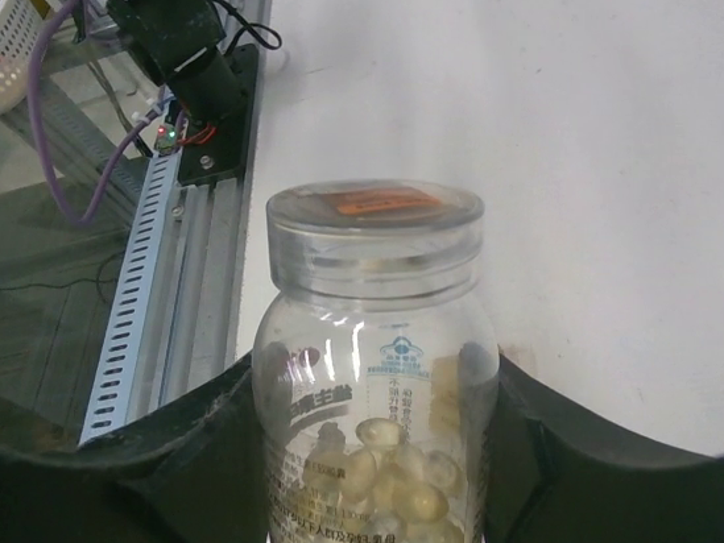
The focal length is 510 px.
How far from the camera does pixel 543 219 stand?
373mm

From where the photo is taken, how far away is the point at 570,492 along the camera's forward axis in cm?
6.5

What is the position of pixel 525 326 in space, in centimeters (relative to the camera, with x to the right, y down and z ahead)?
(10.8, 3.6, 33.5)

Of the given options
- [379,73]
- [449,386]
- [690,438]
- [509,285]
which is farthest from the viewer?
[379,73]

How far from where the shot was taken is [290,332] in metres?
0.091

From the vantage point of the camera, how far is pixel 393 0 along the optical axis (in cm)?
57.3

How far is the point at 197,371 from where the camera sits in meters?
0.396

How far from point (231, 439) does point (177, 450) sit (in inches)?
0.84

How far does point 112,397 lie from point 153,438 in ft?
1.230

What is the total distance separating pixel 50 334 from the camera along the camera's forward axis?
150.2cm

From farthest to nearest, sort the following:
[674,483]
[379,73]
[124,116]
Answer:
[124,116], [379,73], [674,483]

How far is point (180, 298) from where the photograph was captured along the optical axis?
43.9 cm

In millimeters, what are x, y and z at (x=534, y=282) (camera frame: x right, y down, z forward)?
(119, 8, 349)

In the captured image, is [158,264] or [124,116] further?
[124,116]

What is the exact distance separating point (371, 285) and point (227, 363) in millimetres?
333

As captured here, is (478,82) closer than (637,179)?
No

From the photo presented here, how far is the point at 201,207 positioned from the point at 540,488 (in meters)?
0.461

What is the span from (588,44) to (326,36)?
10.87 inches

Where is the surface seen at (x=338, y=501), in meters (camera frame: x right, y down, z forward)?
(-0.004, 0.041, 0.090)

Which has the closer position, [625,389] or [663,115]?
[625,389]

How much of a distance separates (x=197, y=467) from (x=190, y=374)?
0.343m

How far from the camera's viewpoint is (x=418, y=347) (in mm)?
85

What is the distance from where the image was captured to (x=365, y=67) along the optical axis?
0.524 metres
